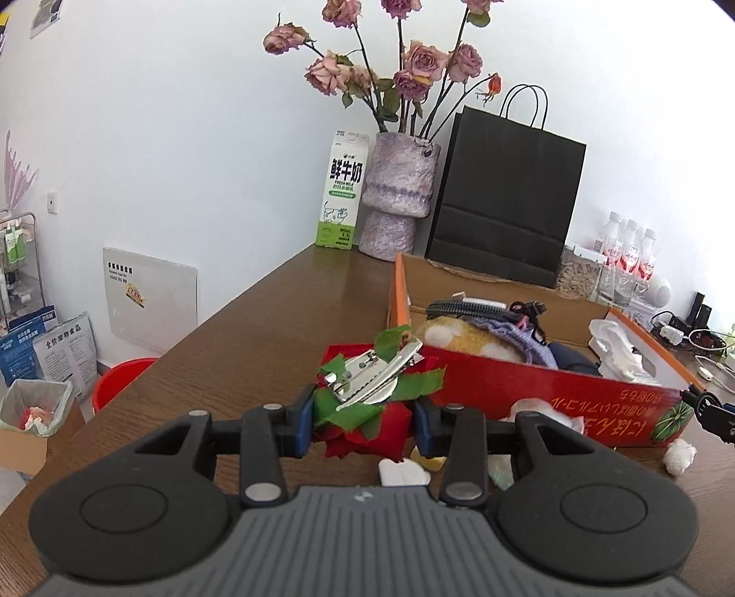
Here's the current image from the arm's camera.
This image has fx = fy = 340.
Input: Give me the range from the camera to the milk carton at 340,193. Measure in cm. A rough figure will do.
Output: 63 centimeters
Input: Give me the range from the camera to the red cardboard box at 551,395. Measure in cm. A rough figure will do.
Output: 21 centimeters
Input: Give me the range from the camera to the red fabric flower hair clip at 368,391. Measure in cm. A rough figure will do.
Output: 12 centimeters
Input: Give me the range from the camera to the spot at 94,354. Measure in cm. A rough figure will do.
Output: 105 centimeters
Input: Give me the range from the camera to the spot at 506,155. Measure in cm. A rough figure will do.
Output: 55 centimeters
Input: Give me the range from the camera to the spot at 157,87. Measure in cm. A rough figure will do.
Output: 68 centimeters
